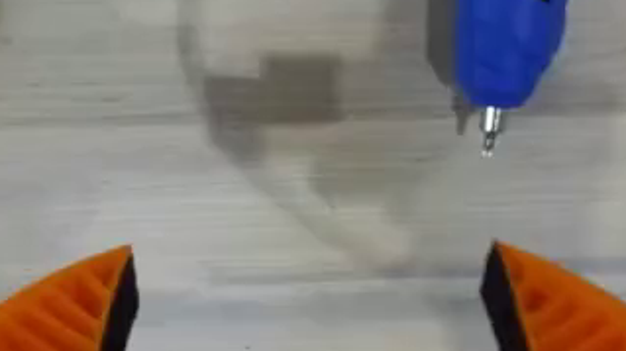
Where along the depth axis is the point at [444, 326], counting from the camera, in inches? Looks like 15.6 in.
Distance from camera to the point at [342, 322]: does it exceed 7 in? yes
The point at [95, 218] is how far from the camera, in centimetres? 37.5 cm, roughly.
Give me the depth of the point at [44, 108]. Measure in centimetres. 35.7 cm or so.
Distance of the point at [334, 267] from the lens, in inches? It's about 15.1 in away.
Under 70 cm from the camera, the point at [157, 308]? yes
